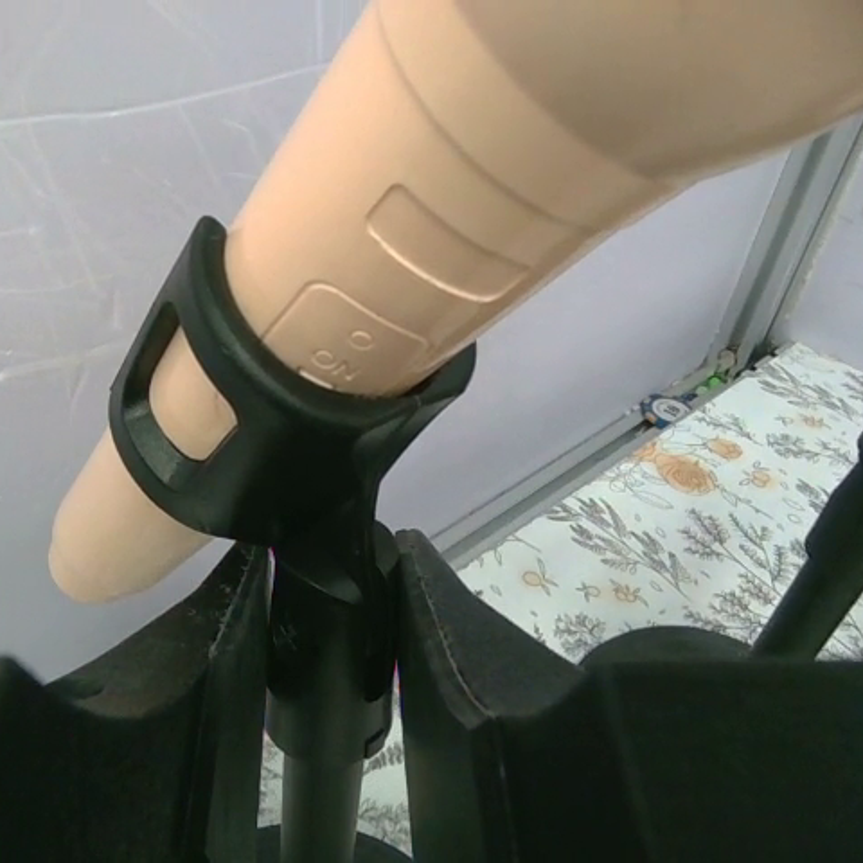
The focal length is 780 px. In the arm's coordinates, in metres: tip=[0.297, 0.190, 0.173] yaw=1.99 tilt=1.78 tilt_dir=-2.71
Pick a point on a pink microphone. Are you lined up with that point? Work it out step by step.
Pink microphone: at (484, 198)
Where the gripper would land if it went straight down: below the picture
Error right in the picture ≈ 0.011 m
Error up in the picture ≈ -0.034 m (measured parallel to the ground, though from here the point appears above the landing spot)
Picture right, in the arm's axes = (cos(yaw), sin(yaw)) = (cos(1.99), sin(1.99)) = (-0.407, 0.913)
Picture up, in the arm's axes = (-sin(yaw), cos(yaw)) = (-0.913, -0.407)
Move = error right × picture right + error up × picture up = 0.011 × (-0.407, 0.913) + (-0.034) × (-0.913, -0.407) = (0.027, 0.024) m
New position = tip + move = (0.297, 0.190) + (0.027, 0.024) = (0.324, 0.214) m
Distance to move = √(0.027² + 0.024²) = 0.036 m
Lined up (within 0.02 m)? 0.036 ≥ 0.02, so no
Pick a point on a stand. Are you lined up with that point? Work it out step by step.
Stand: at (295, 477)
Where the gripper would land if it went straight down: below the picture
Error right in the picture ≈ -0.007 m
Error up in the picture ≈ -0.024 m (measured parallel to the ground, though from here the point appears above the landing spot)
Picture right, in the arm's axes = (cos(yaw), sin(yaw)) = (cos(1.99), sin(1.99)) = (-0.407, 0.913)
Picture up, in the arm's axes = (-sin(yaw), cos(yaw)) = (-0.913, -0.407)
Move = error right × picture right + error up × picture up = -0.007 × (-0.407, 0.913) + (-0.024) × (-0.913, -0.407) = (0.025, 0.003) m
New position = tip + move = (0.297, 0.190) + (0.025, 0.003) = (0.322, 0.193) m
Distance to move = √(0.025² + 0.003²) = 0.025 m
Lined up (within 0.02 m)? 0.025 ≥ 0.02, so no
